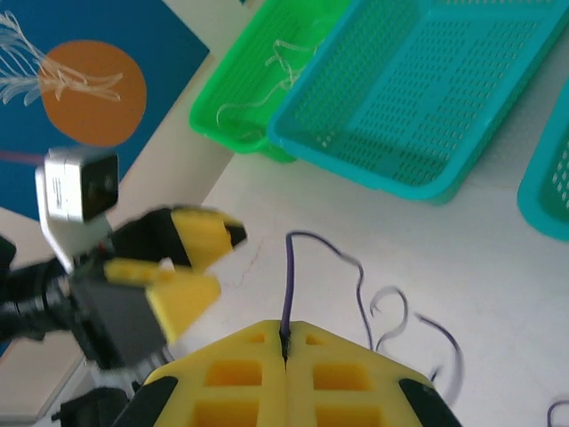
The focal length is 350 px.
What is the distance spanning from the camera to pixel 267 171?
0.60 metres

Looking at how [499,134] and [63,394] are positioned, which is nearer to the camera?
[499,134]

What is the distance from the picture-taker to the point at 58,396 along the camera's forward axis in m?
0.66

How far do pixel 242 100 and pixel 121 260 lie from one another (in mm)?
512

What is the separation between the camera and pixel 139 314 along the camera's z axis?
0.605 feet

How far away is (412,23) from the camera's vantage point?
0.53 metres

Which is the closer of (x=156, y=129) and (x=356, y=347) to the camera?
(x=356, y=347)

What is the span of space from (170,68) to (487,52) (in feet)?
1.61

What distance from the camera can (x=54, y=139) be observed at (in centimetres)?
53.5

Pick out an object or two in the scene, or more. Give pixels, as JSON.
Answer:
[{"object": "black wire", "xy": [288, 276]}]

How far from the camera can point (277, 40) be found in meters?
0.69

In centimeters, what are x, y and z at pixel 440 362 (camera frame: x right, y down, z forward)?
(15.2, 14.3, 33.4)

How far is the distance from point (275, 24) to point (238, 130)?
0.708 feet

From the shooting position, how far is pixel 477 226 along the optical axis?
14.43 inches

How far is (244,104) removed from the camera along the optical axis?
692mm

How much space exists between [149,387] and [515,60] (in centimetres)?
51.4

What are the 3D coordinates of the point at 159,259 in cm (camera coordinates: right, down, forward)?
(-10.2, 3.8, 28.9)

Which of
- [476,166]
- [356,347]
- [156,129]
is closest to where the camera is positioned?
[356,347]
